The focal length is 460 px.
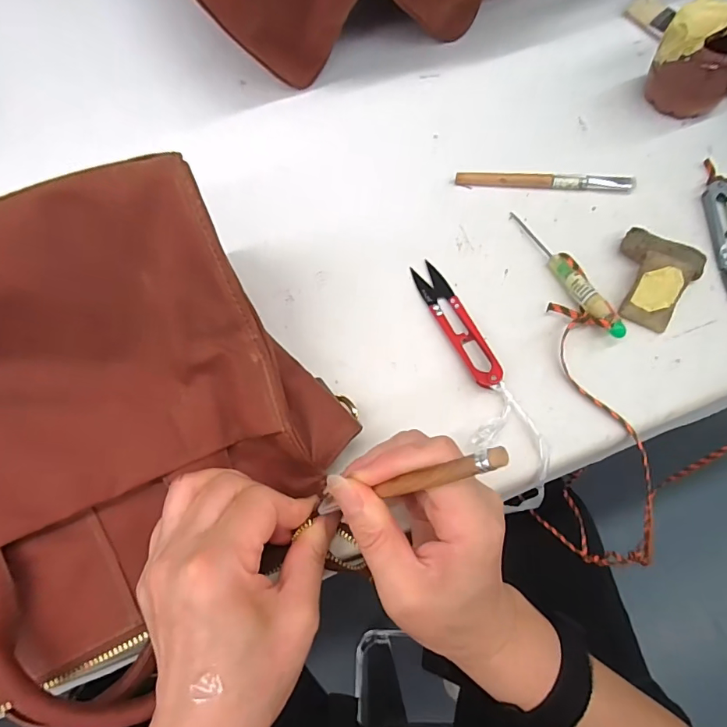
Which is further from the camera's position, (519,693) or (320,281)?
(320,281)

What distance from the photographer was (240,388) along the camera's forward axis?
24.1 centimetres

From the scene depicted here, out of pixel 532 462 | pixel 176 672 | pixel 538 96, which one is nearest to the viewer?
pixel 176 672

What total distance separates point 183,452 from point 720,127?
1.458 ft

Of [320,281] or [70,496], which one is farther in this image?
[320,281]

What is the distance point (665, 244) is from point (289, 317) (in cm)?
25.5

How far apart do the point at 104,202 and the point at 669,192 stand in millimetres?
361

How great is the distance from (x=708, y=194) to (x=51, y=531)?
0.46 metres

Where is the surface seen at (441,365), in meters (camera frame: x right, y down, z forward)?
(0.051, 0.003, 0.289)

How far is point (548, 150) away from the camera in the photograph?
1.186 ft

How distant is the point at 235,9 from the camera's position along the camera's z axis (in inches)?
13.28

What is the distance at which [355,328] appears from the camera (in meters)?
0.31

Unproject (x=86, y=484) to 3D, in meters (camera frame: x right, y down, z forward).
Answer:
(-0.136, 0.061, 0.228)

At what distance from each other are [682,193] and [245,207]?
320mm

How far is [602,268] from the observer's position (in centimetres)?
30.9

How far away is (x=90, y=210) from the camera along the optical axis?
0.717 ft

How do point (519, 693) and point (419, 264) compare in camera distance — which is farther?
point (419, 264)

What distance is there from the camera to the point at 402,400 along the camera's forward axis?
0.28 meters

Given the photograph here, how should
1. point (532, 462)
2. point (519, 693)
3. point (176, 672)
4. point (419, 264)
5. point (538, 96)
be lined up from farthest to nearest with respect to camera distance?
point (538, 96), point (419, 264), point (532, 462), point (519, 693), point (176, 672)

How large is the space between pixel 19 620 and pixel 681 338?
39.7 cm

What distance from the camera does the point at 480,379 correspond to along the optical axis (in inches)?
10.88

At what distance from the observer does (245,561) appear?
0.612ft

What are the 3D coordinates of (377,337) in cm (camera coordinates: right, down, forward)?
(1.1, -1.5, 30.4)
